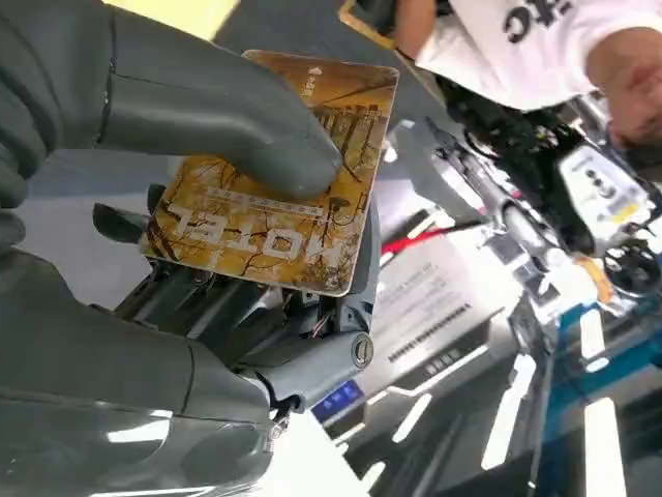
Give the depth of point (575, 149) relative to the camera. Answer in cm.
166
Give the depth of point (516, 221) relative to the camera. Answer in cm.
169
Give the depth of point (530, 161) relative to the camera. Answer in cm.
175
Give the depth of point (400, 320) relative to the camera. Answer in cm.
615
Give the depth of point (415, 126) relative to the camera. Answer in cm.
331
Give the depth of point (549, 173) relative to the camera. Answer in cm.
170
